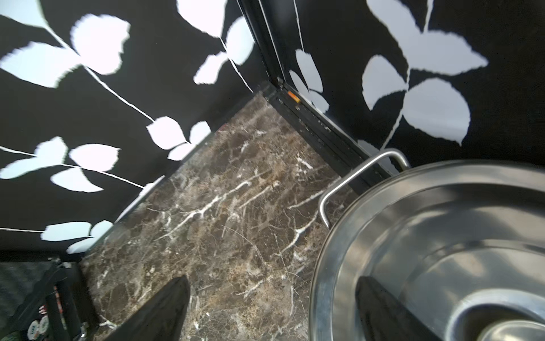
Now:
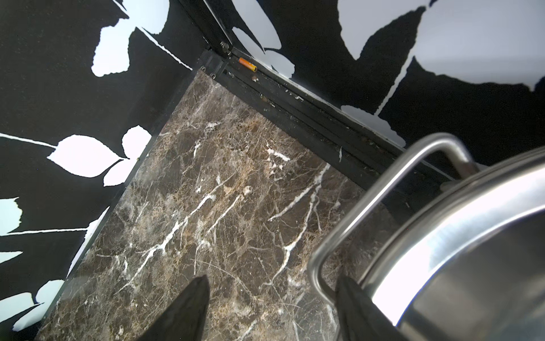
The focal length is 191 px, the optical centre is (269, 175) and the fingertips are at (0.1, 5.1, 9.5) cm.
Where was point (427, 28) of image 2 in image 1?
[409, 101]
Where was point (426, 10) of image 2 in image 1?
[406, 92]
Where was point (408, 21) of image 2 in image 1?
[398, 95]
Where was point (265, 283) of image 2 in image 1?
[275, 253]
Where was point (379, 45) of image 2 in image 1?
[384, 104]
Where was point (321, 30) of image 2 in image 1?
[350, 87]
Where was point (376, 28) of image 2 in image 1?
[382, 94]
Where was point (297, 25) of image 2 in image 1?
[335, 81]
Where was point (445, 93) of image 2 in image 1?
[419, 141]
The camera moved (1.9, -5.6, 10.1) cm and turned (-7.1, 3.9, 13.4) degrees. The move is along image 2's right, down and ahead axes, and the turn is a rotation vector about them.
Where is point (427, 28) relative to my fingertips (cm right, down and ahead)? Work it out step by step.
Match in image 1: (409, 101)
Lens distortion: small
Without the rotation = (409, 101) rotated by (7.1, -3.9, -13.4) degrees = (375, 46)
Parallax in x = 375 - 427 = -52 px
Pixels from centre = 375 - 269 = 106 px
Depth = (focal length * move right - pixels from centre * move ahead) / parallax = (191 * 1.9 - 106 * 10.1) / (-52) = (362.9 - 1070.6) / (-52) = -707.7 / (-52) = 13.6 cm
Right of the camera ≈ 11.3 cm
Down from the camera ≈ -9.7 cm
Offset = (right, down, depth) - fingertips = (11.3, -9.7, 13.6) - (0.1, 5.1, 9.5) = (11.2, -14.8, 4.1) cm
If I closed now, would that point be between the fingertips? no
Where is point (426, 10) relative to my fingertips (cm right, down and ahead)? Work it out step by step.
Match in image 1: (406, 92)
Lens distortion: small
Without the rotation = (406, 92) rotated by (7.1, -3.9, -13.4) degrees = (370, 37)
Parallax in x = 370 - 426 = -56 px
Pixels from centre = 370 - 269 = 101 px
Depth = (focal length * move right - pixels from centre * move ahead) / parallax = (191 * 1.9 - 101 * 10.1) / (-56) = (362.9 - 1020.1) / (-56) = -657.2 / (-56) = 11.7 cm
Right of the camera ≈ 9.6 cm
Down from the camera ≈ -9.4 cm
Offset = (right, down, depth) - fingertips = (9.6, -9.4, 11.7) - (0.1, 5.1, 9.5) = (9.5, -14.5, 2.2) cm
If I closed now, would that point be between the fingertips? no
